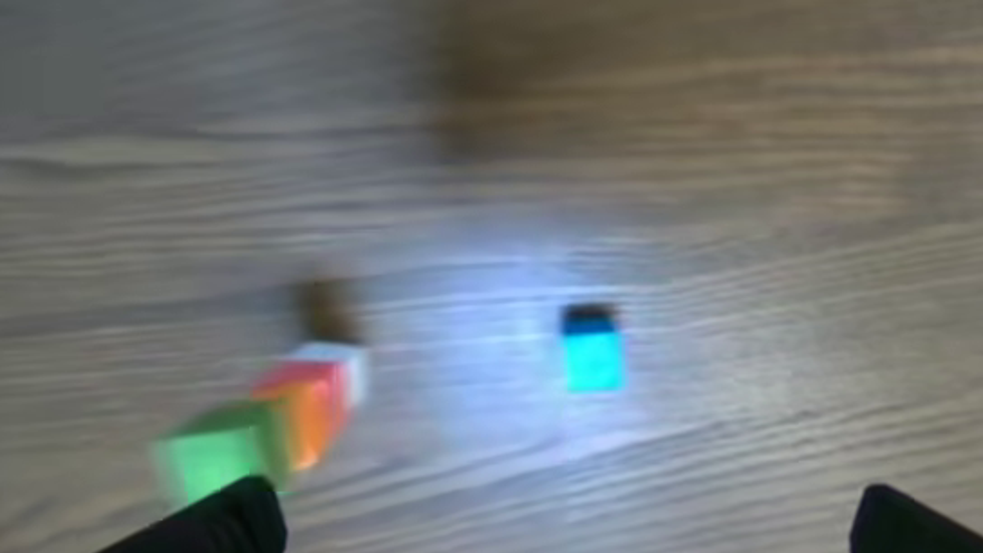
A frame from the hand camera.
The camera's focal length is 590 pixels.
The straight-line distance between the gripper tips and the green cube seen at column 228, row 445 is 13 centimetres.
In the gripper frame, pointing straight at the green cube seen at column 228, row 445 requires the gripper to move down.
